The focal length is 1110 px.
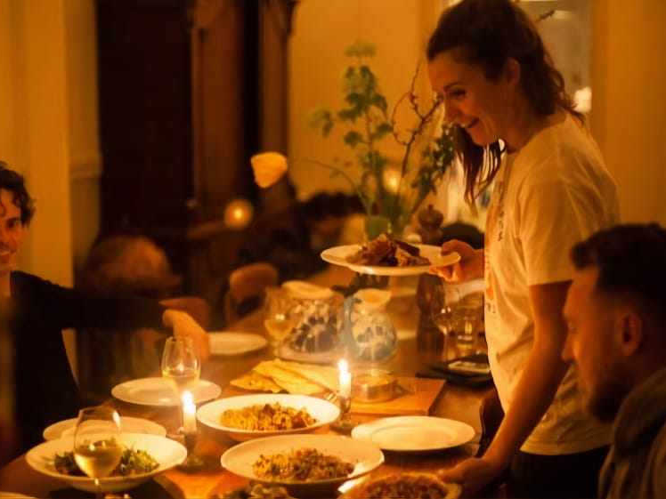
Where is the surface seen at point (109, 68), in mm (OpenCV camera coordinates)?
(-933, -760, 4604)

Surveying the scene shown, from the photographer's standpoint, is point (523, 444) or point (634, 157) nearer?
point (523, 444)

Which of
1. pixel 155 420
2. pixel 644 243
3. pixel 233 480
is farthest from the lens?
pixel 155 420

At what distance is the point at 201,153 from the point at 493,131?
275cm

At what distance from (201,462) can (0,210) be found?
98 centimetres

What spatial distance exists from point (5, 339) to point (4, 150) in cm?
286

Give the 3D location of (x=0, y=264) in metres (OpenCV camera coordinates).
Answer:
(-0.80, 0.04, 2.62)

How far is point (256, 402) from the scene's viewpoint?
7.55 feet

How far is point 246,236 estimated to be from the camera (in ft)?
16.6

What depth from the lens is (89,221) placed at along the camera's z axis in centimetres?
471

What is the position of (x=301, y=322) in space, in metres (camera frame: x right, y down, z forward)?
(-0.08, 0.18, 2.70)

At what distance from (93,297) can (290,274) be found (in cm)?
164

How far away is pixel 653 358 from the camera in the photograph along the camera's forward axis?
158 centimetres

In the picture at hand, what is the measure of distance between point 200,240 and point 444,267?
2289 mm

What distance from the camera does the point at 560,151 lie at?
6.21ft

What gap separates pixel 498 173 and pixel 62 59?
208 cm

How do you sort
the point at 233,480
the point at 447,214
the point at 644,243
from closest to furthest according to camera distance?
the point at 644,243 < the point at 233,480 < the point at 447,214

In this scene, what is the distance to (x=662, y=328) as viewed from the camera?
5.13ft

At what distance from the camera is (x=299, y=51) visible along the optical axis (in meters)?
6.32

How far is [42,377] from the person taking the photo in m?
2.72

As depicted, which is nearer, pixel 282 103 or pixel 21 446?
pixel 21 446

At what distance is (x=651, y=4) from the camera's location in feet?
16.7

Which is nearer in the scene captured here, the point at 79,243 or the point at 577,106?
the point at 577,106
